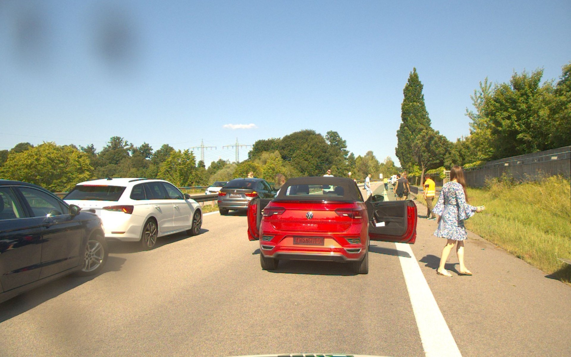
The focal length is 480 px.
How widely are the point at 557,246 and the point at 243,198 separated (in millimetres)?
11965

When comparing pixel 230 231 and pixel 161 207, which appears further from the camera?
pixel 230 231

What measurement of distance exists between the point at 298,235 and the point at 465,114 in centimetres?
3865

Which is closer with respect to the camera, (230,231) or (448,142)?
(230,231)

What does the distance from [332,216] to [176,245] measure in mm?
4828

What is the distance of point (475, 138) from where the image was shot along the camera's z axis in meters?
39.2

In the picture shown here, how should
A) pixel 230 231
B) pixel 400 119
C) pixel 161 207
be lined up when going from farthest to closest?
pixel 400 119 > pixel 230 231 > pixel 161 207

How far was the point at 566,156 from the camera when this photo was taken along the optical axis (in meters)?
19.4

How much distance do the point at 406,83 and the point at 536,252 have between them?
57.4m

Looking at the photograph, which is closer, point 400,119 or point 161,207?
point 161,207

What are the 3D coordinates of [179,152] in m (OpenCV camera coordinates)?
(-17.42, -3.50, 75.60)

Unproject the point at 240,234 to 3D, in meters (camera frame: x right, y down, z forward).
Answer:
(-1.34, 1.51, 13.04)

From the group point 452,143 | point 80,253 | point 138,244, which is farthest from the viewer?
point 452,143

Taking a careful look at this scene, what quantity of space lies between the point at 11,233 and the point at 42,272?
0.94 metres

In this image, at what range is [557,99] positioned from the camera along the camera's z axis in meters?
20.4

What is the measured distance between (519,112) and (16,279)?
94.4 feet

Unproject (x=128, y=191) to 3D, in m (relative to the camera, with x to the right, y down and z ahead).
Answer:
(-3.26, 0.30, 9.70)

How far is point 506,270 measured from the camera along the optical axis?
8.20 m

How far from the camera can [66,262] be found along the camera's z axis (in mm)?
6588

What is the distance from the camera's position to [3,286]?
510 cm

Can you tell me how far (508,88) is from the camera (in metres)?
28.7

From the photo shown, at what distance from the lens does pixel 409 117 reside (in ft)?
205

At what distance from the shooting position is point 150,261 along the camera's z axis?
29.0ft
